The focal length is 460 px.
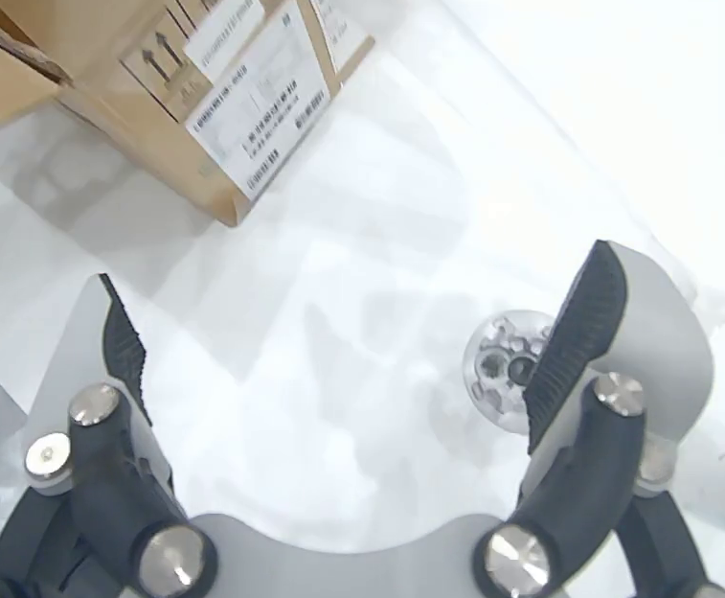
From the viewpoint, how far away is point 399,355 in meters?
0.30

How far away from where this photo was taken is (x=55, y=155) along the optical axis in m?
0.38

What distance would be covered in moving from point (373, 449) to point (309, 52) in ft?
0.83

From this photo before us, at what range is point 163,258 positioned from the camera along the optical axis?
34.4cm

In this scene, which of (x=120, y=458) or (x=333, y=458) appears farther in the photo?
(x=333, y=458)

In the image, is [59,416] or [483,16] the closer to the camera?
[59,416]

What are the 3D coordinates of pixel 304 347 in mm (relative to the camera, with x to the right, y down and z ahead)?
(-40, 36, 310)

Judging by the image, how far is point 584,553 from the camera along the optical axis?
7.0 centimetres

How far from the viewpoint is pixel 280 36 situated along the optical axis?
253 millimetres

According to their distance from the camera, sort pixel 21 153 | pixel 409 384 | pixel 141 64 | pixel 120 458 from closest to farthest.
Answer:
pixel 120 458 → pixel 141 64 → pixel 409 384 → pixel 21 153

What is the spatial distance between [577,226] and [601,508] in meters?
0.25

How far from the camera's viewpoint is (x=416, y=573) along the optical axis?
0.207ft

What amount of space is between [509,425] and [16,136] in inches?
18.37

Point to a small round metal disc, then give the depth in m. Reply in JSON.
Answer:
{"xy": [492, 356], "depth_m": 0.231}

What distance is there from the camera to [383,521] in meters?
0.28

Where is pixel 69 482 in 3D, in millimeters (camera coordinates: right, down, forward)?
(-49, 31, 81)

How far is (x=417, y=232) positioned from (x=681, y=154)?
0.597ft

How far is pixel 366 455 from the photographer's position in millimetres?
291
